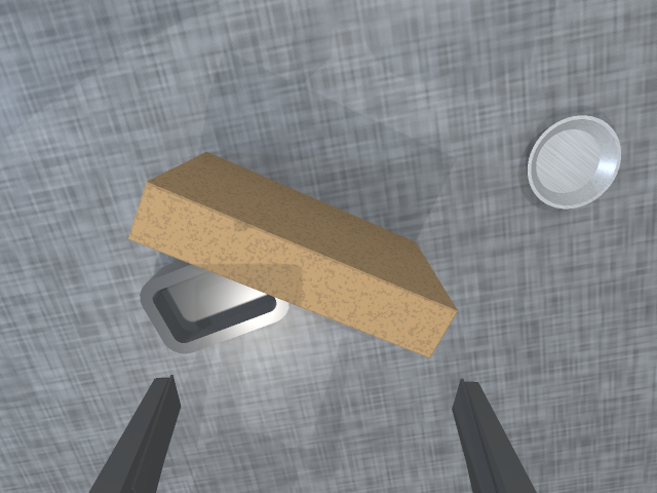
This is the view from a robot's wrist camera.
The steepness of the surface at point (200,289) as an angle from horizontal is 0°.
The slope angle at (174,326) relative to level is 88°.
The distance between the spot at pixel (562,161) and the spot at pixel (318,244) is 6.6 in.
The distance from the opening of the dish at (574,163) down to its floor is 0.3 in.
